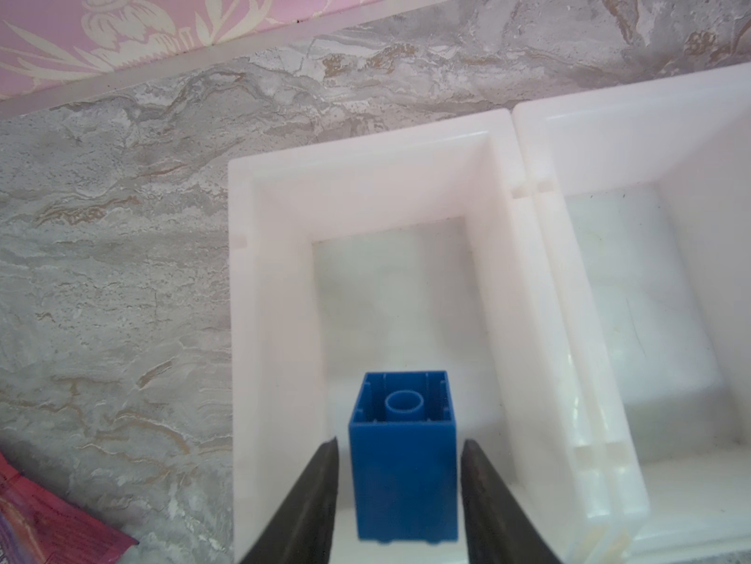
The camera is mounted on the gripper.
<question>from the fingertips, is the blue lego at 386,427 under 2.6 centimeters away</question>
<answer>yes</answer>
